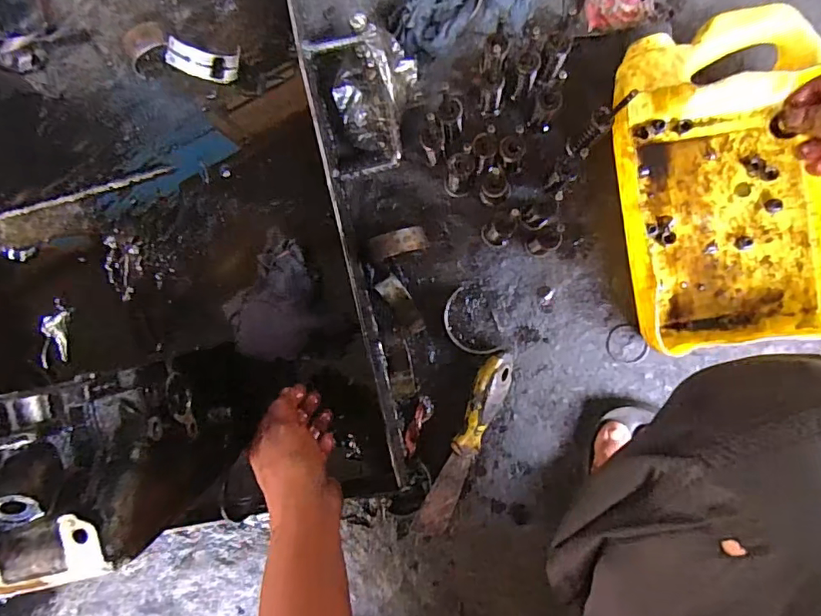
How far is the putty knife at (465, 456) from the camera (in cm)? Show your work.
Edges: (505, 353), (426, 536)
Real size across the view ≈ 20.2 cm
Apparent size = √((505 - 426)² + (536 - 353)²) = 199 px
Focal length ≈ 510 px
Distance = focal length · real size / apparent size = 510 · 20.2 / 199 = 51.8 cm
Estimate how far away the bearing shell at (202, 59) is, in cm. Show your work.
Edges: (163, 55), (239, 69)
Real size across the view ≈ 7.7 cm
Apparent size = √((239 - 163)² + (69 - 55)²) = 77 px
Distance = focal length · real size / apparent size = 510 · 7.7 / 77 = 51.0 cm
